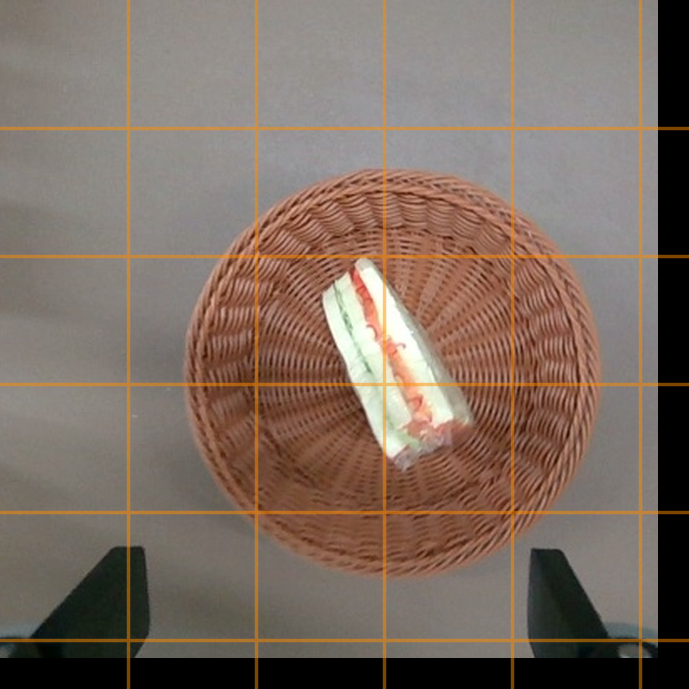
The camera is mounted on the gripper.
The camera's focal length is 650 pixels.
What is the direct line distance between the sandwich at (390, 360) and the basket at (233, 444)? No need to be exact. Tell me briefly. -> About 15 centimeters, straight-line.
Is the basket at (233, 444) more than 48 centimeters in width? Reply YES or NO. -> NO
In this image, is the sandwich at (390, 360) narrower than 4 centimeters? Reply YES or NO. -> NO
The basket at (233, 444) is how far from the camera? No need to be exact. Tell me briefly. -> 48 centimeters.
